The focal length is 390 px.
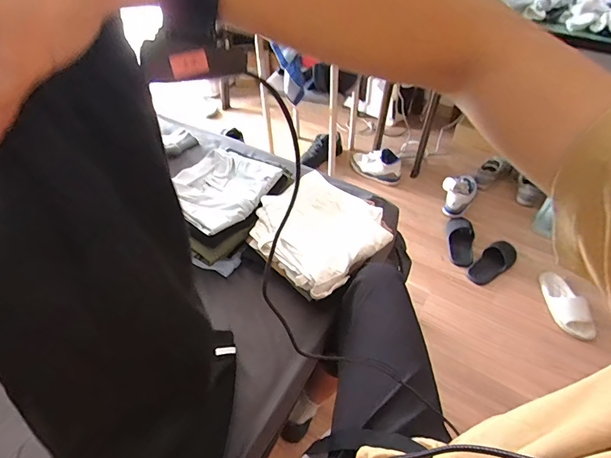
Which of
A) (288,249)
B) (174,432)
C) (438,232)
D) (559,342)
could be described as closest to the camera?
(174,432)

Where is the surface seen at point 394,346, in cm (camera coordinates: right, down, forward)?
(17.0, 22.6, 75.2)

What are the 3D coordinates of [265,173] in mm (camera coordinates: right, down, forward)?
(-100, -139, 981)

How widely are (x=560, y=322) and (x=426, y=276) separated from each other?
44.7cm

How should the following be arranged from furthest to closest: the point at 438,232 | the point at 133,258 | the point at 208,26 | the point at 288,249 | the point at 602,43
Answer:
the point at 438,232 → the point at 602,43 → the point at 288,249 → the point at 133,258 → the point at 208,26

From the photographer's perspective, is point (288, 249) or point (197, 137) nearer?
point (288, 249)

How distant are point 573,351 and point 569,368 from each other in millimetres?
69

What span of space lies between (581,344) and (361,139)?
4.319ft

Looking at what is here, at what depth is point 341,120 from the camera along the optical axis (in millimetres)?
2140

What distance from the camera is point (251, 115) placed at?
2421 mm

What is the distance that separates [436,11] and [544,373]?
1.285 meters

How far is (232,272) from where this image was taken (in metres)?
0.968

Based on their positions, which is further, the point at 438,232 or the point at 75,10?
the point at 438,232

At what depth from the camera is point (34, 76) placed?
235mm

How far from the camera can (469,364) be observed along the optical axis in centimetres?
123.9

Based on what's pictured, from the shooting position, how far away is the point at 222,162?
1058 millimetres

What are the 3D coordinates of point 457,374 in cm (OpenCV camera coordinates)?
(47.6, 45.3, 122.1)

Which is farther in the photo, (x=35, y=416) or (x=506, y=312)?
(x=506, y=312)

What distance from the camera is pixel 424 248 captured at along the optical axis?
61.30 inches

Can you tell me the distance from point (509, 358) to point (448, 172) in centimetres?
93.6

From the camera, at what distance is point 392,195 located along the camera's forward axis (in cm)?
183.8

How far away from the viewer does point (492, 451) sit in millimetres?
268

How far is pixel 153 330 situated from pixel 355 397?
42.5cm
